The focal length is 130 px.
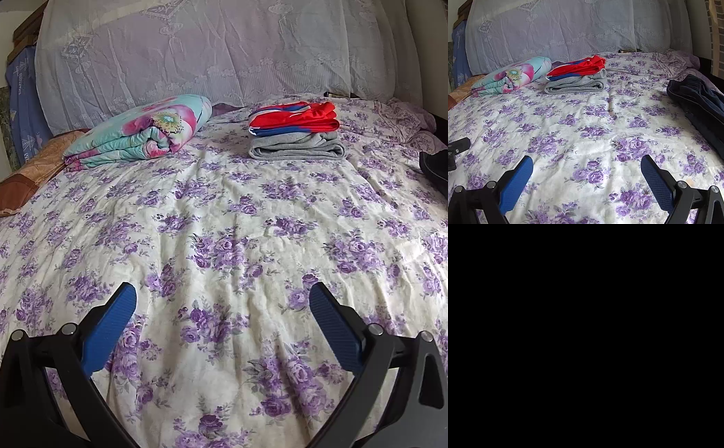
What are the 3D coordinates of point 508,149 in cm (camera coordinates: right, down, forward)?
(-15.7, 7.4, 23.2)

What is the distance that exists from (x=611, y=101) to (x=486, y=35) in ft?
3.94

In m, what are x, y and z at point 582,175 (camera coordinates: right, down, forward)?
(-0.005, 0.086, 0.168)

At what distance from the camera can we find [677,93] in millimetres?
318

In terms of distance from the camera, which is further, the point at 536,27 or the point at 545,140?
the point at 536,27

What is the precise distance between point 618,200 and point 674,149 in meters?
0.14

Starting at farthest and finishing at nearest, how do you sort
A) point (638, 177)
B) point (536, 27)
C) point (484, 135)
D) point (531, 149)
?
point (536, 27) → point (484, 135) → point (531, 149) → point (638, 177)

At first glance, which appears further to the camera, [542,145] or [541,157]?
[542,145]

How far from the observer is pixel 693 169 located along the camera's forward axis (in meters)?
0.14

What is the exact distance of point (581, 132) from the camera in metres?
0.26

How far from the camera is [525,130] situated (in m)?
0.29

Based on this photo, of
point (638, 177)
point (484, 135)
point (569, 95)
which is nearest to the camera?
point (638, 177)

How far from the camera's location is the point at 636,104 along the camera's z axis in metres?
0.36

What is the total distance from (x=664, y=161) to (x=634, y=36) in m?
0.78

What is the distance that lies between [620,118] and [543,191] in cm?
23.2

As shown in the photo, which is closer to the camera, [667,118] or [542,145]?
[542,145]

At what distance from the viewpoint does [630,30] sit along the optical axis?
2.237 feet

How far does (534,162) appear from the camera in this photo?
0.20m

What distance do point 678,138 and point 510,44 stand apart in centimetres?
117.4

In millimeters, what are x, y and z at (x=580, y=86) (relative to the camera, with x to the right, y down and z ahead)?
(-22, -99, 503)

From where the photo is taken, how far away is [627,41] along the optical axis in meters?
0.72

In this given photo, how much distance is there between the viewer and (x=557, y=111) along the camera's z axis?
0.36 metres

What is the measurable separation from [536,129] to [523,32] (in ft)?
2.95
